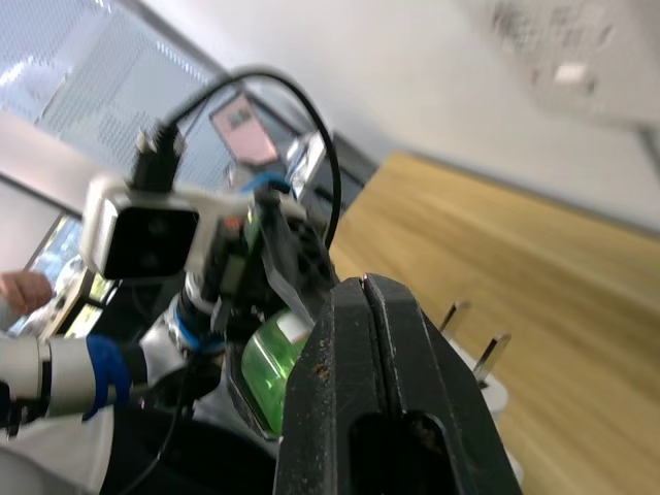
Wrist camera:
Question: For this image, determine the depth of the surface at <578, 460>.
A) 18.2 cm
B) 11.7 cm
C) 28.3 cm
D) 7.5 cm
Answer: C)

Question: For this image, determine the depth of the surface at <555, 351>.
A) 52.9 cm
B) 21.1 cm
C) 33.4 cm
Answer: C)

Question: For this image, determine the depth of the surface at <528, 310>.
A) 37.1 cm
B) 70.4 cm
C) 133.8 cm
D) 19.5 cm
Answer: A)

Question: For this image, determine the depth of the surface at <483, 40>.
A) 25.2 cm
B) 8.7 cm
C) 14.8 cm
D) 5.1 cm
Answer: A)

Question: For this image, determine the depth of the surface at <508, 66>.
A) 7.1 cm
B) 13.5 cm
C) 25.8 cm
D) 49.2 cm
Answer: C)

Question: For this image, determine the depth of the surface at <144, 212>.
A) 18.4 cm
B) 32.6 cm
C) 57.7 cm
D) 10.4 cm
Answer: A)

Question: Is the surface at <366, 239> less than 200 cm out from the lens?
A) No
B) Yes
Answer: B)

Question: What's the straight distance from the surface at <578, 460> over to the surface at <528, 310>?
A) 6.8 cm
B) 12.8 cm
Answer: B)

